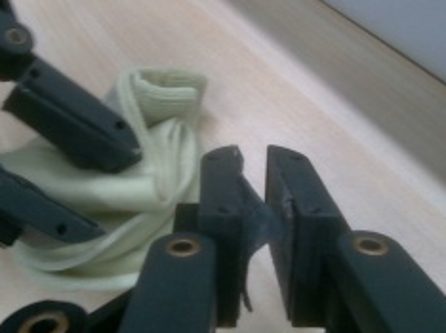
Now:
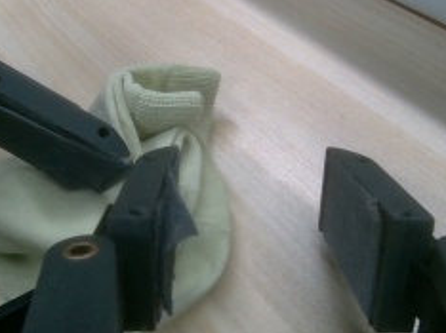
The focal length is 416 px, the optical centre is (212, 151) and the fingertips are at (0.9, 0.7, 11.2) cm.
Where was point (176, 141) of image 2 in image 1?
[175, 129]
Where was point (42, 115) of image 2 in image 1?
[72, 106]
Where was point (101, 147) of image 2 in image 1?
[118, 138]
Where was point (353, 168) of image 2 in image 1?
[285, 165]
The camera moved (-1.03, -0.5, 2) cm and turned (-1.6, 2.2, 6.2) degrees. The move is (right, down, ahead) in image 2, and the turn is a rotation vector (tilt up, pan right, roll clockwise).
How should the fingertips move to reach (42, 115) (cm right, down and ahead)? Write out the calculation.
In image 1: (72, 106)
Lens distortion: small
Corrected for the turn = (72, 106) rotated by (1.6, -2.2, -6.2) degrees = (49, 110)
Disparity in x = 49 - 42 = 7 px, too small to triangulate
Depth ≈ 8.8 cm
Right of the camera = (x - centre x) * depth / focal length = (42 - 212) * 8.8 / 416 = -3.6 cm
Down from the camera = (y - centre y) * depth / focal length = (115 - 151) * 8.8 / 416 = -0.8 cm
Offset = (right, down, depth) - fingertips = (-3.6, -0.8, 8.8) - (0.9, 0.7, 11.2) = (-4.5, -1.5, -2.4) cm
Would the fingertips close on that exact spot? no
